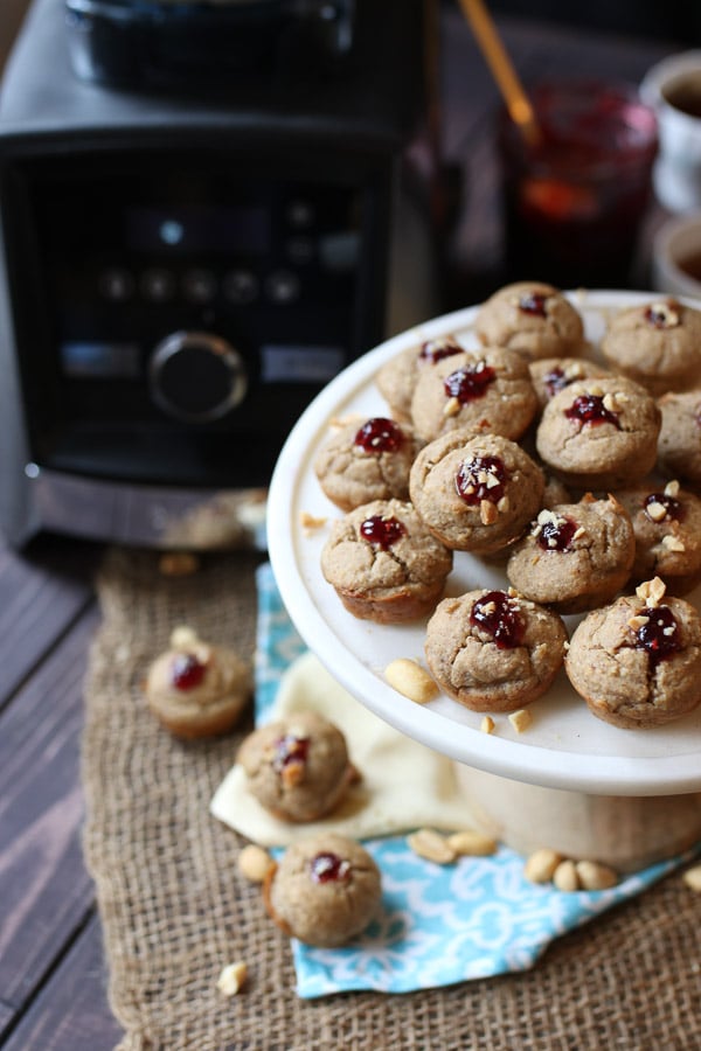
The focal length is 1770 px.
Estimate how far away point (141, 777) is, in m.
0.721
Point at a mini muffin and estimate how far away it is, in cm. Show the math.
Position in the image: (494, 649)
Edge pixels: (425, 644), (562, 655)
Size in pixels = √((562 − 425)² + (655 − 644)²) = 137 px
Physical size ≈ 4.4 cm
Depth = focal length × physical size ÷ size in pixels = 1770 × 4.4 ÷ 137 = 56.8 cm
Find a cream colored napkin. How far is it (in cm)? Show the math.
Position in the image: (379, 765)
Edge pixels: (234, 765), (463, 795)
Size in pixels = √((463 − 234)² + (795 − 765)²) = 231 px
Physical size ≈ 9.2 cm
Depth = focal length × physical size ÷ size in pixels = 1770 × 9.2 ÷ 231 = 70.5 cm
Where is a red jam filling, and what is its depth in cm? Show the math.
Position in the image: (658, 635)
Edge pixels: (656, 667), (660, 606)
Size in pixels = √((660 − 656)² + (667 − 606)²) = 61 px
Physical size ≈ 1.9 cm
Depth = focal length × physical size ÷ size in pixels = 1770 × 1.9 ÷ 61 = 55.1 cm
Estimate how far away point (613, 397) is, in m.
0.588
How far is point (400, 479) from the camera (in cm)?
60.7
